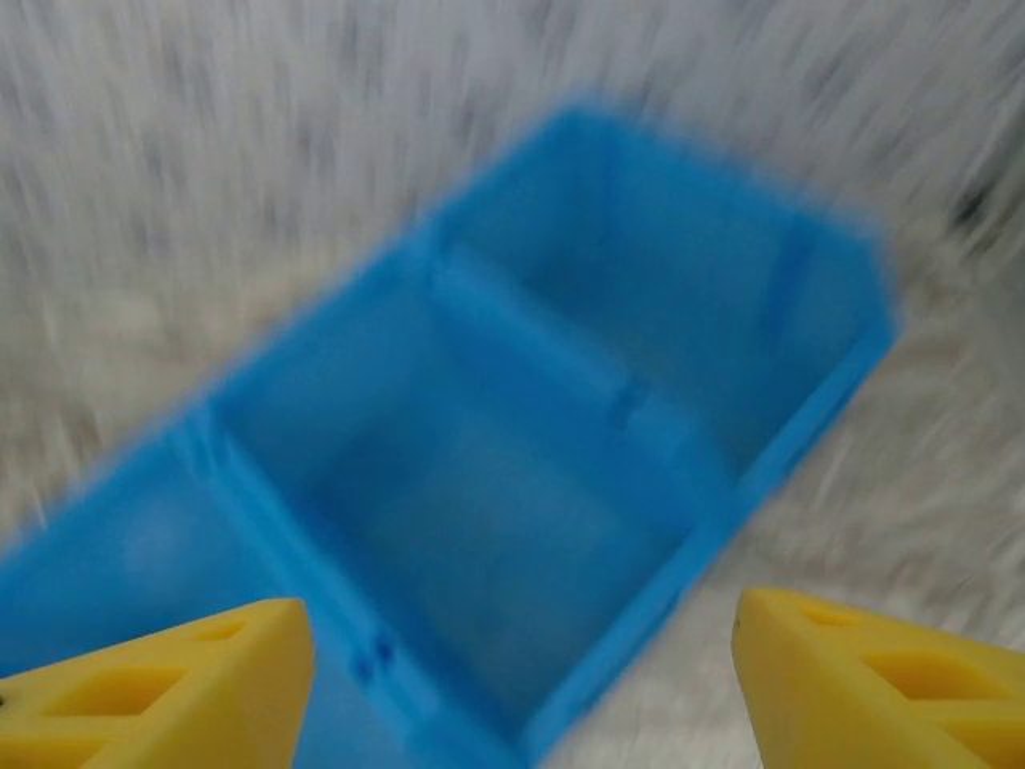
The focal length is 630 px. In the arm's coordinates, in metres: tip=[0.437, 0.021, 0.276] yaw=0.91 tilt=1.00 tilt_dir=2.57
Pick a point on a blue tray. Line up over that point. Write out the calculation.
Blue tray: at (492, 452)
Spot straight below the gripper: (595, 726)
Offset right in the image ≈ -0.053 m
Offset up in the image ≈ 0.154 m
Image right, in the arm's axes = (cos(yaw), sin(yaw)) = (cos(0.91), sin(0.91)) = (0.614, 0.790)
Image up, in the arm's axes = (-sin(yaw), cos(yaw)) = (-0.790, 0.614)
Move = offset right × image right + offset up × image up = -0.053 × (0.614, 0.790) + 0.154 × (-0.790, 0.614) = (-0.154, 0.053) m
Target = tip + move = (0.437, 0.021) + (-0.154, 0.053) = (0.283, 0.074) m
Distance to move = √((-0.154)² + 0.053²) = 0.163 m
Already lined up (within 0.02 m)? 0.163 ≥ 0.02, so no
